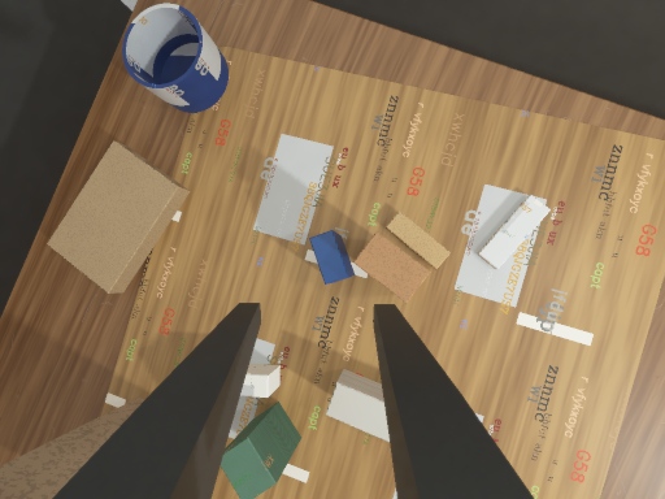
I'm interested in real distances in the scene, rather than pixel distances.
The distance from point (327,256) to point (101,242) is 21.8cm.
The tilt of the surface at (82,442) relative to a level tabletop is 90°.
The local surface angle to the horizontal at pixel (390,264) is 0°.
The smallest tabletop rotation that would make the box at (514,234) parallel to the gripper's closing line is 50°.
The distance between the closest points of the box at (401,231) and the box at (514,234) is 2.2cm.
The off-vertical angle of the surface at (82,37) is 0°.
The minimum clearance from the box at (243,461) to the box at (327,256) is 11.7cm.
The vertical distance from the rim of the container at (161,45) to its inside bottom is 4.9cm.
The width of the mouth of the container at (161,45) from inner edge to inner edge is 6.5cm.
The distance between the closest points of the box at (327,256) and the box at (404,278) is 1.0cm.
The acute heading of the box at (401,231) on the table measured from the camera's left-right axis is 41°.
